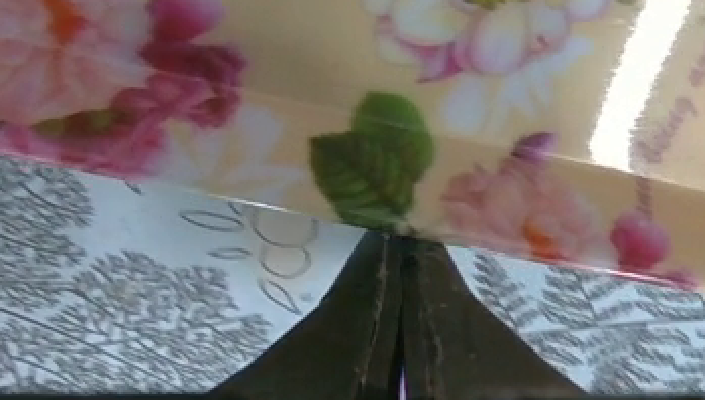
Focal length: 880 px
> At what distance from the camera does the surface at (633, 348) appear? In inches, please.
Roughly 6.6 inches from the viewpoint.
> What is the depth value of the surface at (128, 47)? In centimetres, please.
Around 12.6 centimetres.
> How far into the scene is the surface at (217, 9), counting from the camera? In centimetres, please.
Roughly 12.3 centimetres from the viewpoint.
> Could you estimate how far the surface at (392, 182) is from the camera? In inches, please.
Roughly 5.2 inches from the viewpoint.
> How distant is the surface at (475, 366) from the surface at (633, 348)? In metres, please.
~0.095 metres
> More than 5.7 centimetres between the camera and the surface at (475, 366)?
yes
